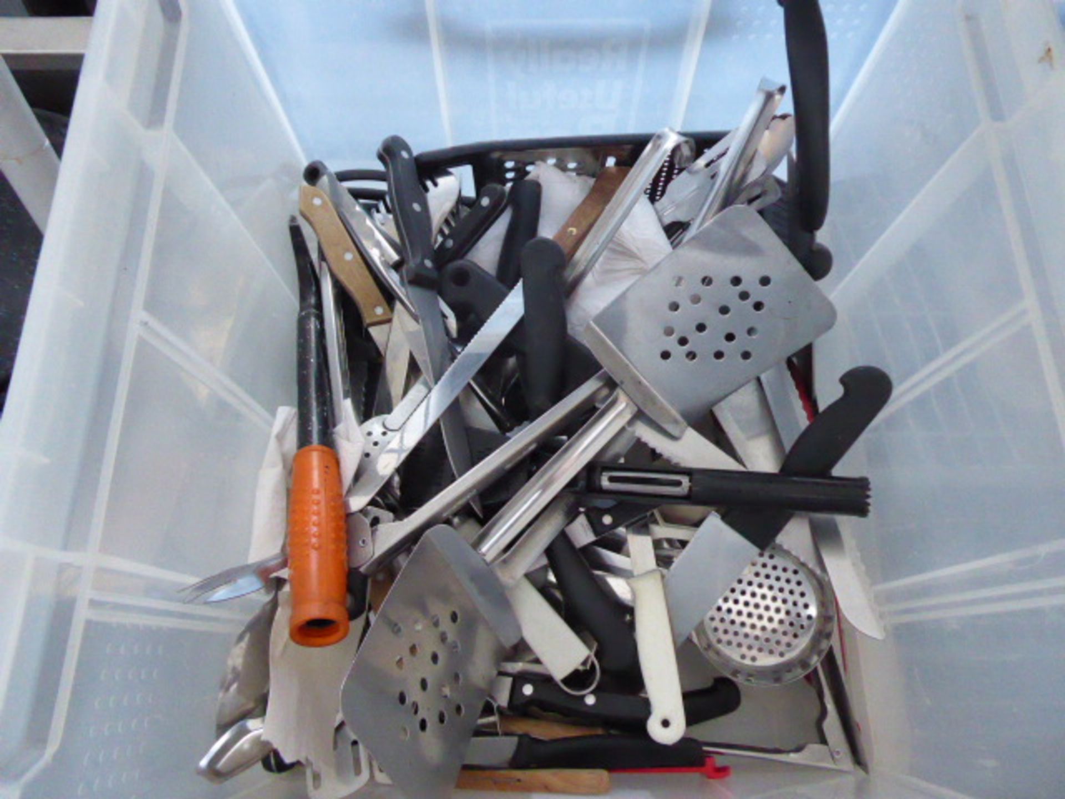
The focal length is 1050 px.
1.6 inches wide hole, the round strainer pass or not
No

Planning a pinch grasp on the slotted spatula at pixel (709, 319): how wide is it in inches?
Approximately 3.3 inches

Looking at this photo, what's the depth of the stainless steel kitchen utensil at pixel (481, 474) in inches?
Approximately 24.3 inches

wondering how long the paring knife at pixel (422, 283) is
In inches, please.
Approximately 8.9 inches

